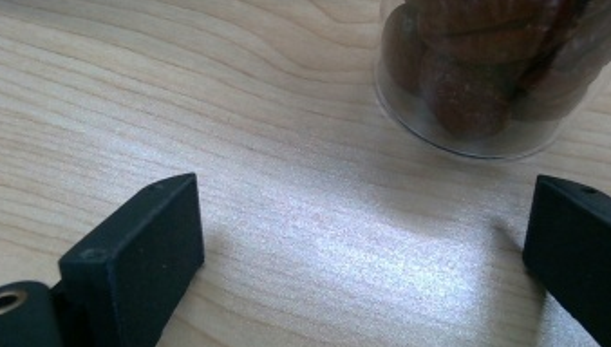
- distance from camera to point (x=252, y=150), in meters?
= 0.150
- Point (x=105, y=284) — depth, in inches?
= 2.6
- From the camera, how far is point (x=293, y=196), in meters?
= 0.140
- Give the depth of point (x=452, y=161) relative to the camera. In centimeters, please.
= 14.5
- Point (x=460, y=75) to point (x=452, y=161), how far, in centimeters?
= 4.0
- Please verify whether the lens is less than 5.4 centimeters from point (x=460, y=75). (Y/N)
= N
